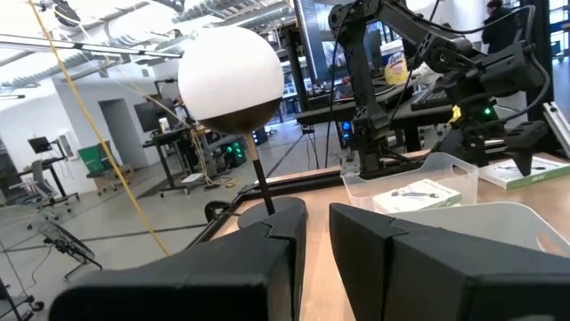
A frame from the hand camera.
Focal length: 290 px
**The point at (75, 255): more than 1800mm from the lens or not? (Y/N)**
Y

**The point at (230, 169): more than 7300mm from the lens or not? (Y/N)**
N

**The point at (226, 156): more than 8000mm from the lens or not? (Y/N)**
N

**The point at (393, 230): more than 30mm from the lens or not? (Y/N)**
Y

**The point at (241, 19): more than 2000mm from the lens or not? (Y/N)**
Y

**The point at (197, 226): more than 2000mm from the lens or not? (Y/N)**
Y

